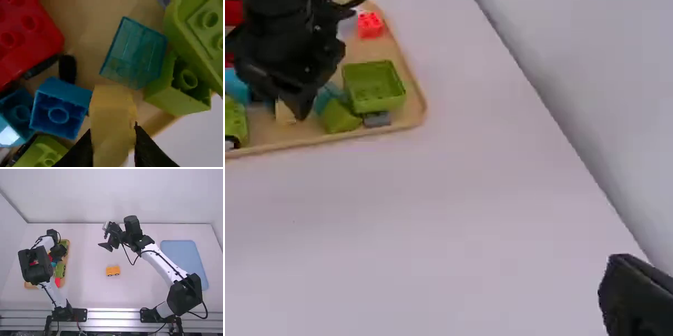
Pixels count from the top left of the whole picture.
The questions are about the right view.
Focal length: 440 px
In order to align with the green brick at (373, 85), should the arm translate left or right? Left.
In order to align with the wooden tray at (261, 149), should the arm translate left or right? Left.
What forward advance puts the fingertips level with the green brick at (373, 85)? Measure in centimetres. 40.9 cm.
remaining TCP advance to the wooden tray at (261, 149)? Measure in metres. 0.336 m.
